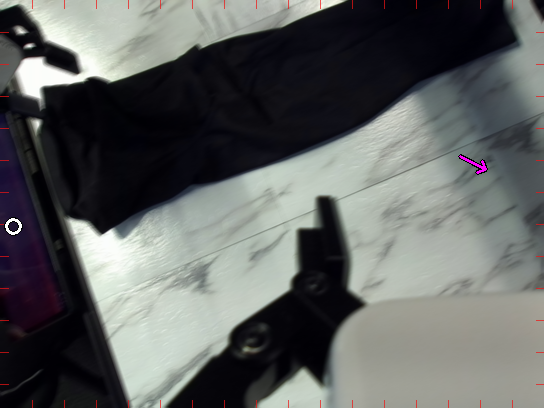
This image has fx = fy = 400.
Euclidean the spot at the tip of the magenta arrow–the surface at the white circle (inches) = 29
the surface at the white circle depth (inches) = 25
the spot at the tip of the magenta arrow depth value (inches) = 22
